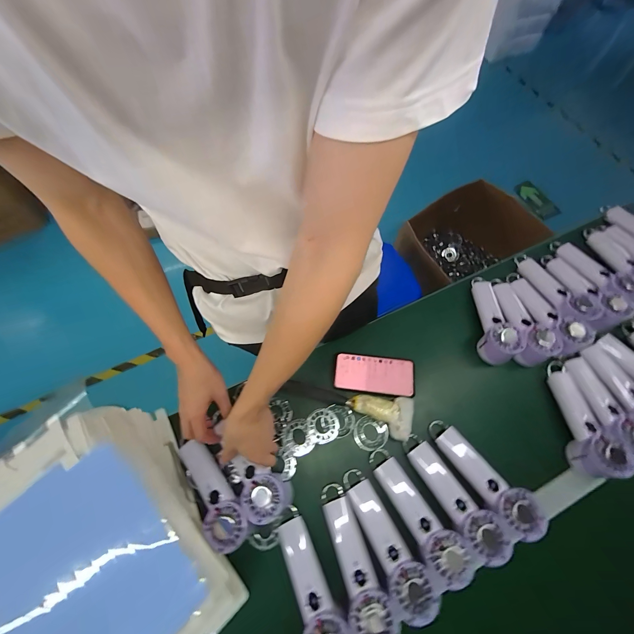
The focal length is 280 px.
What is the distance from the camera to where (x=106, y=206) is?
1.119 feet

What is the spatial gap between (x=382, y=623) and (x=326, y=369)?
1.215ft

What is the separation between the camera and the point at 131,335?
217.8cm

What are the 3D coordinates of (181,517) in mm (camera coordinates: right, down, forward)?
(-191, 282, 397)

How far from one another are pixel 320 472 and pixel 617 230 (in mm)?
875

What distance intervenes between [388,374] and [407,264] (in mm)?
597

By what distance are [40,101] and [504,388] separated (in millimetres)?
714

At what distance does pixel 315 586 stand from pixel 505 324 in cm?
54.9

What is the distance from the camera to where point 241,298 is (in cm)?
39.1

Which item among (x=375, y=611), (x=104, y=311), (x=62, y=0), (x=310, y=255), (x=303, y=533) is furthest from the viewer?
(x=104, y=311)

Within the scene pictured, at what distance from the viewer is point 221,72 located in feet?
0.54

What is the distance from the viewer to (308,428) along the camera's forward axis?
0.51 meters

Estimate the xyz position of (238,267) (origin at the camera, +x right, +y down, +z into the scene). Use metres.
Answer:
(-0.096, -0.061, 0.343)

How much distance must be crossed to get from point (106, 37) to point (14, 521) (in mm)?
536

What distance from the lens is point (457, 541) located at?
40.6 cm

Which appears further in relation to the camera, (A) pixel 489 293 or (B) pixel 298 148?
(A) pixel 489 293

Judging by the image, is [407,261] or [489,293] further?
[407,261]

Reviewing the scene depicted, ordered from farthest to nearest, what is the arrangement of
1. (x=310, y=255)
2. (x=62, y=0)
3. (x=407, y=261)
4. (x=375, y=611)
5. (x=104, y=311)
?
(x=104, y=311), (x=407, y=261), (x=375, y=611), (x=310, y=255), (x=62, y=0)

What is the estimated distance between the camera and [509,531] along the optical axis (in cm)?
41.6

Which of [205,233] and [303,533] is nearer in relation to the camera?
[205,233]

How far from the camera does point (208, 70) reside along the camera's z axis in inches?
6.46

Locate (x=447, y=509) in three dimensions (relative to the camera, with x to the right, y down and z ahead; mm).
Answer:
(206, 305, 446)

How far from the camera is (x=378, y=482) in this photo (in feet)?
1.56
